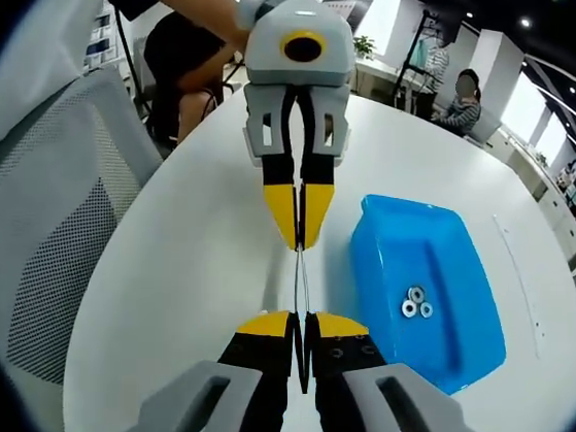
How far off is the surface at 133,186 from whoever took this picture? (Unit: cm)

approximately 22.9cm

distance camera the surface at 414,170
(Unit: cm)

approximately 32.4cm

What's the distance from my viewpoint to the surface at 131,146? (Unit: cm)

approximately 21.2cm

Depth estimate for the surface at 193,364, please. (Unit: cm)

approximately 11.5cm

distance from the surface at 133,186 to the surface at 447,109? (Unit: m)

approximately 2.357m

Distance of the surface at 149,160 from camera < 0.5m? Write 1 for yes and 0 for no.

1

